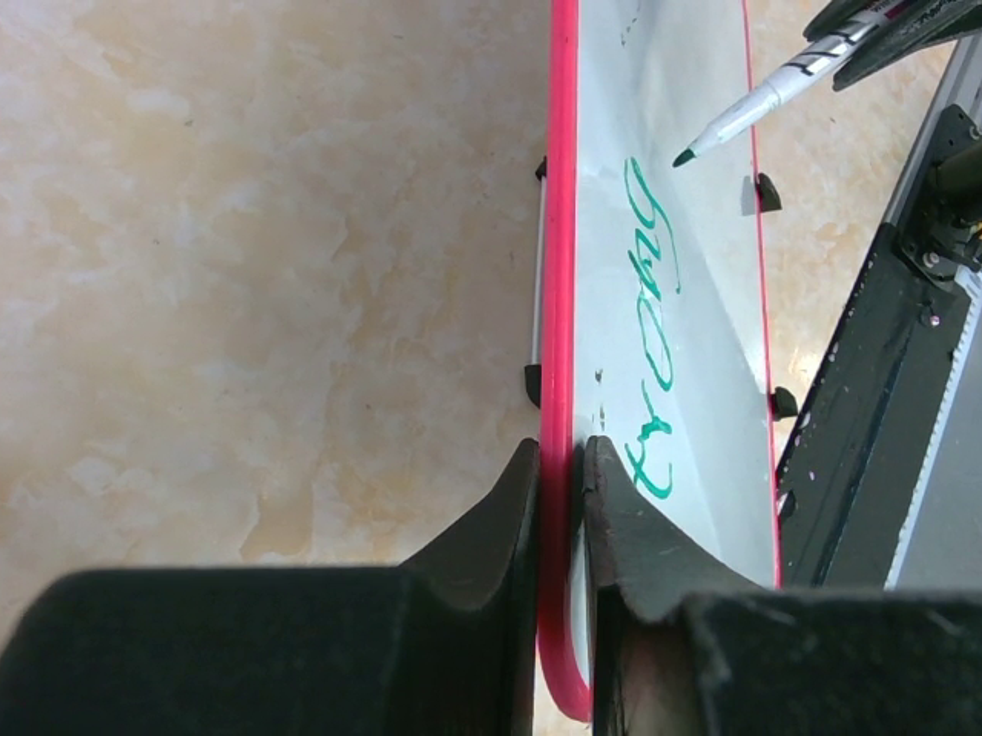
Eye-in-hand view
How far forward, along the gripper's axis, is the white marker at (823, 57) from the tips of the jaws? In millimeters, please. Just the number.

114

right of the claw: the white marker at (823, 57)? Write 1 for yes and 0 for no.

1

